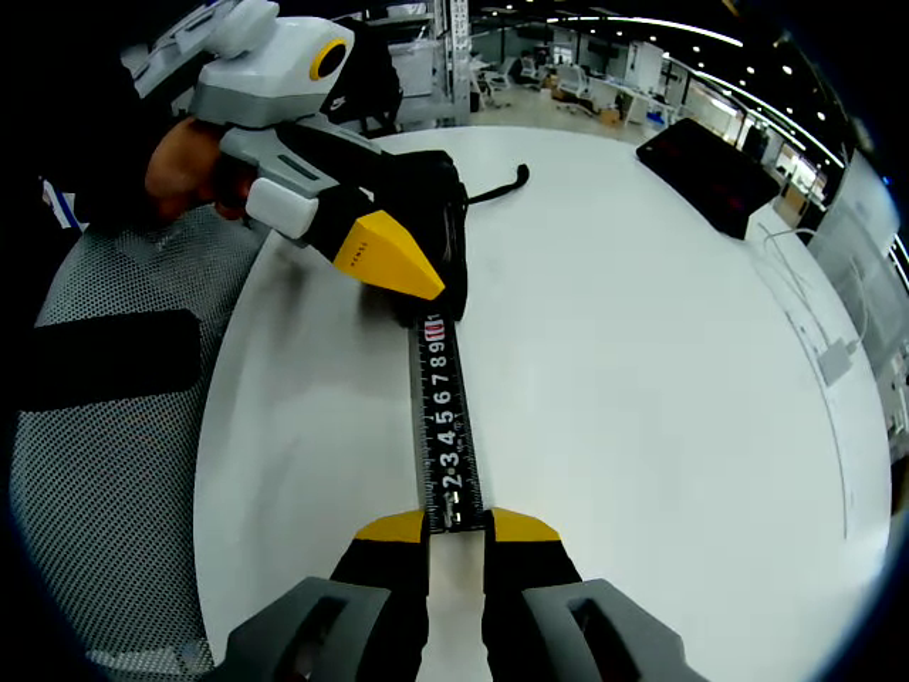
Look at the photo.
To fit around the tape measure, the fingers should spread 1 inch.
From the lens, the tape measure is about 4 inches away.
